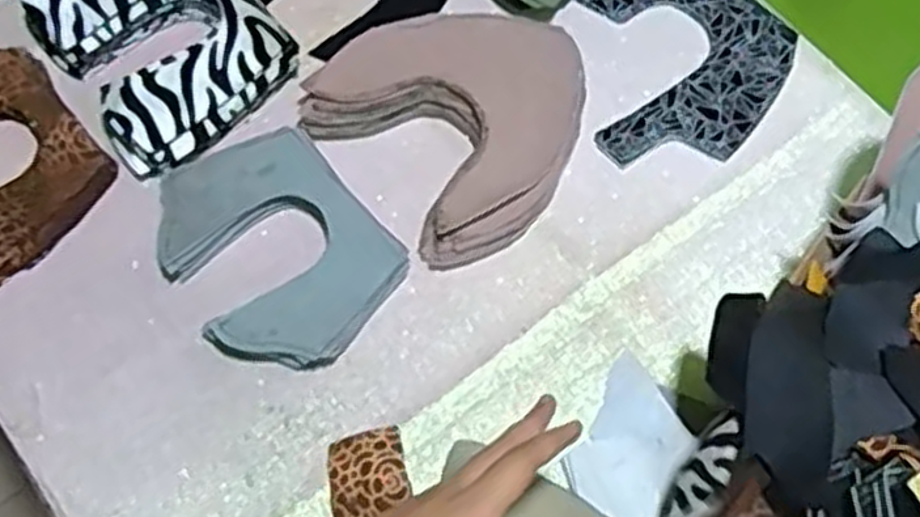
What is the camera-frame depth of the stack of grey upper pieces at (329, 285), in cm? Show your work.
Opposite edges: (175, 169), (341, 355)
Physical span across the view ≈ 15.7 cm
Span in the image = √((341 - 175)² + (355 - 169)²) = 249 px
Focal length ≈ 960 px
Depth = focal length × physical span / span in the image = 960 × 15.7 / 249 = 60.5 cm
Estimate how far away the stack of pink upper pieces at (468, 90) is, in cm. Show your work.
Opposite edges: (298, 123), (581, 123)
Physical span across the view ≈ 19.6 cm
Span in the image = 581 - 298 = 283 px
Depth = focal length × physical span / span in the image = 960 × 19.6 / 283 = 66.5 cm
